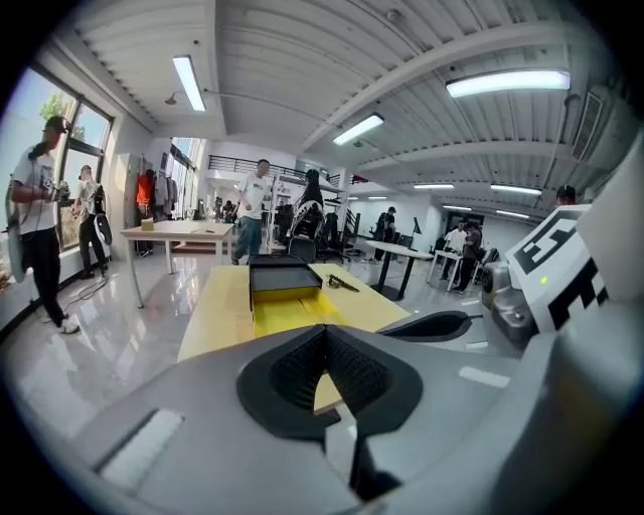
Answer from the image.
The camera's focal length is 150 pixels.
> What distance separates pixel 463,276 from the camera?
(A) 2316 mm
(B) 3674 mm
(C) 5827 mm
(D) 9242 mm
(D)
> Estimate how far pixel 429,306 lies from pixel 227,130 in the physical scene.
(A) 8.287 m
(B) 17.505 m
(B)
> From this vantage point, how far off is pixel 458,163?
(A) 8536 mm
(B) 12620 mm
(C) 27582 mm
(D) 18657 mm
(A)
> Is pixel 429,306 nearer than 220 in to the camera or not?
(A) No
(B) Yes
(A)
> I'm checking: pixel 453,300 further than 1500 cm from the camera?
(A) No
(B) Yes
(A)
